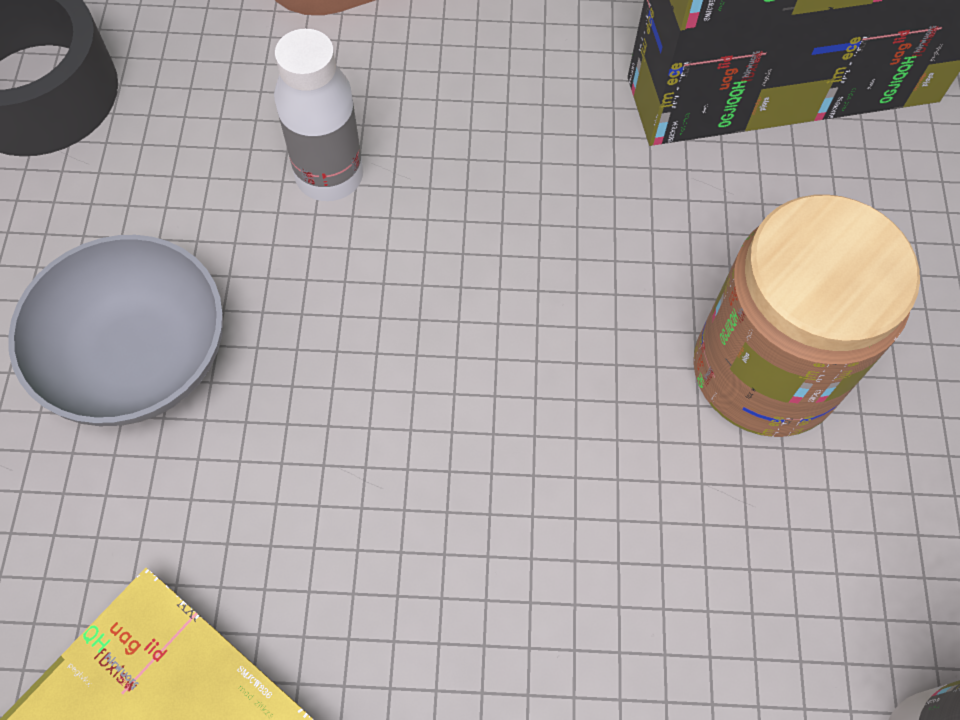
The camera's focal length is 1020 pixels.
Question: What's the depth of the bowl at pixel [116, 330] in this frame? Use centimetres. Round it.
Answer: 57cm.

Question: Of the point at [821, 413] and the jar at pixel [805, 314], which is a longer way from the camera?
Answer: The point at [821, 413].

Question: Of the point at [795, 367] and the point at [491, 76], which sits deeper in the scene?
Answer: The point at [491, 76].

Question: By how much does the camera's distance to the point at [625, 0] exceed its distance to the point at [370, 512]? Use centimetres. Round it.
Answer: 15cm.

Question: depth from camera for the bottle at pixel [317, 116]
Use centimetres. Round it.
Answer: 55cm.

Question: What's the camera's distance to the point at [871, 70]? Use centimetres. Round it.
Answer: 61cm.

